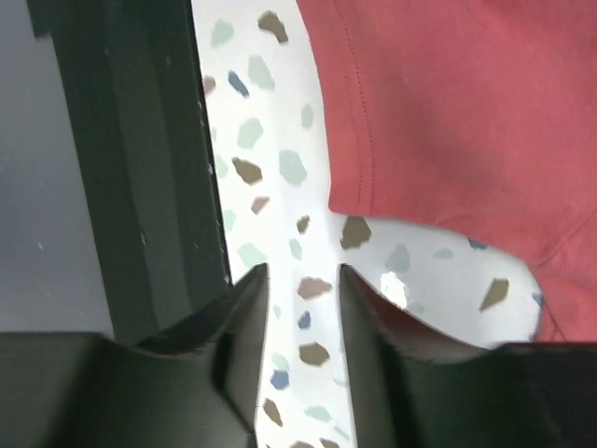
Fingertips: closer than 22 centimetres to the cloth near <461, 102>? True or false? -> True
